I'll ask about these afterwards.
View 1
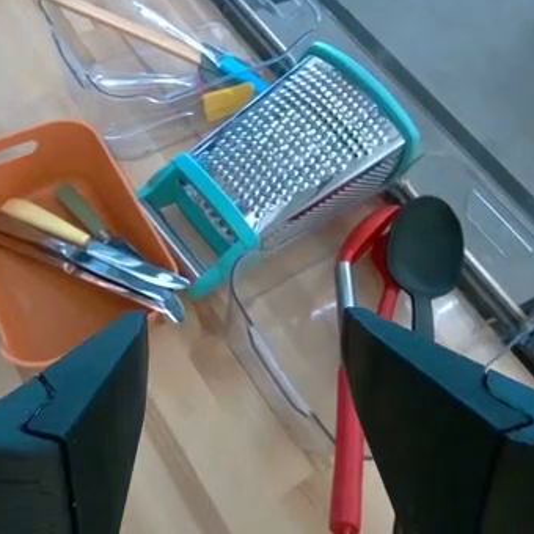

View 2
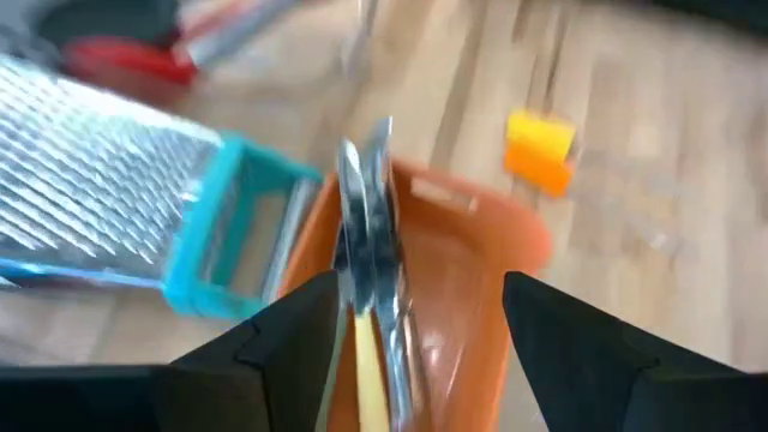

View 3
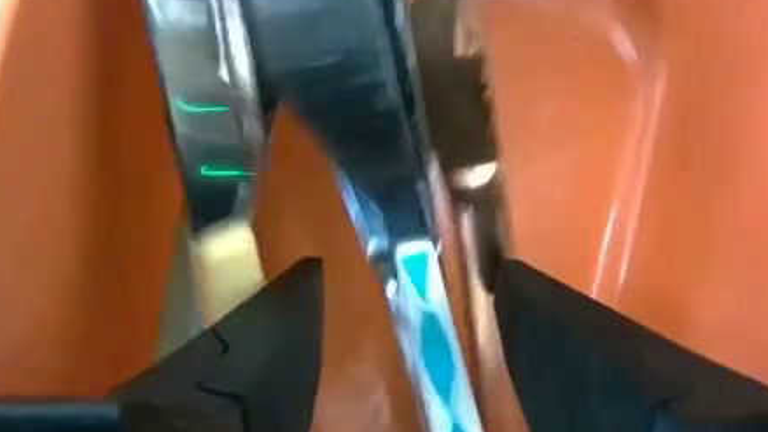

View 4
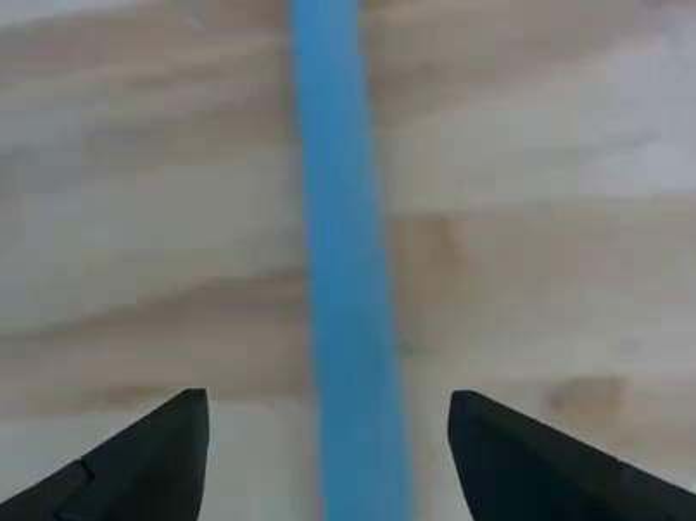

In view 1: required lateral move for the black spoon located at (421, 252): Right.
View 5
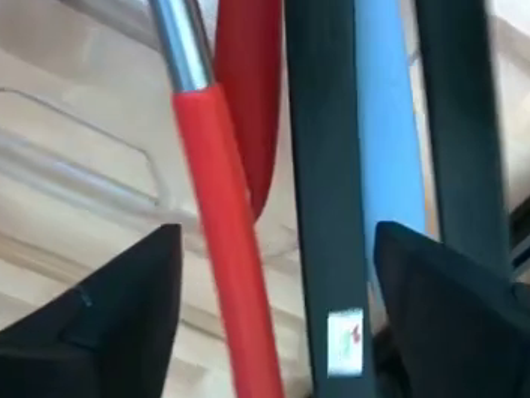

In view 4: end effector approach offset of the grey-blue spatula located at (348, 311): 0.024 m.
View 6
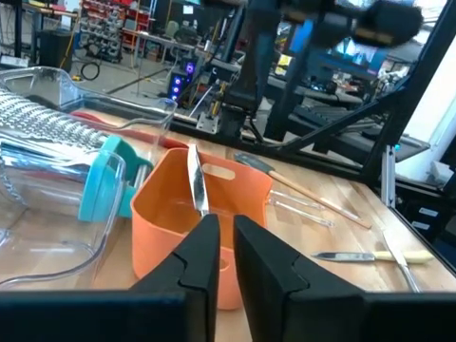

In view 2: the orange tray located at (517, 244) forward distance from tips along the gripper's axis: 0.136 m.
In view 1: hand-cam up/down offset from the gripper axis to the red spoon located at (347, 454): Down: 0.167 m.
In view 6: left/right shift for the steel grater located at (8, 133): Left: 0.208 m.
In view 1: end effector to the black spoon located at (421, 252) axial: 0.333 m.
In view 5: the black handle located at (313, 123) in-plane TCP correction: Right: 0.009 m; up: 0.019 m.
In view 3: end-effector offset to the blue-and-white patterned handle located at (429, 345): Right: 0.002 m; down: 0.005 m; back: 0.013 m.
